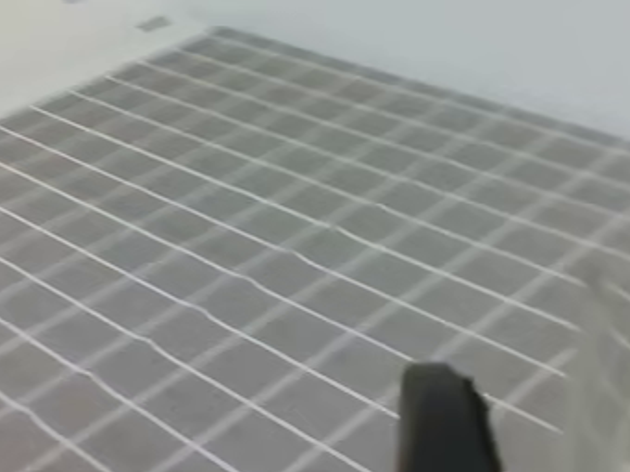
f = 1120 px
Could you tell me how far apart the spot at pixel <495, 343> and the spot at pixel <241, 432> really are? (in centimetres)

14.5 cm

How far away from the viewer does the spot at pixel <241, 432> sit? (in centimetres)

53.9 cm

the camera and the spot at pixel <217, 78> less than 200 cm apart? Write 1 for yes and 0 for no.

1

